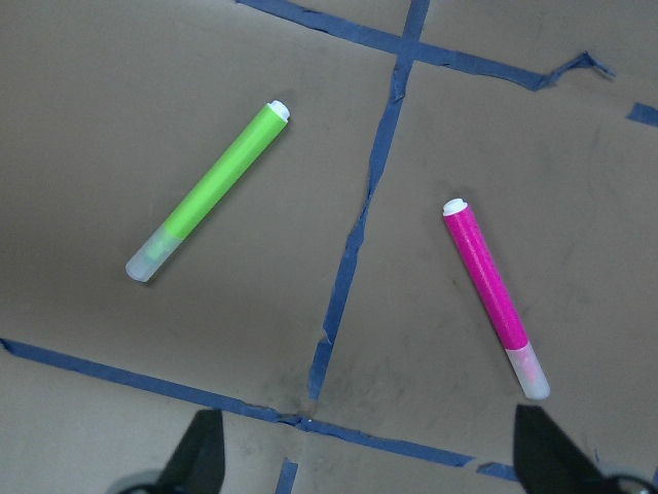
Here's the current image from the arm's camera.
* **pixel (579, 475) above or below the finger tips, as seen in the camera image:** below
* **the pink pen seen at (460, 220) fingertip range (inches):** 6
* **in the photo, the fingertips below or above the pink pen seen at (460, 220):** below
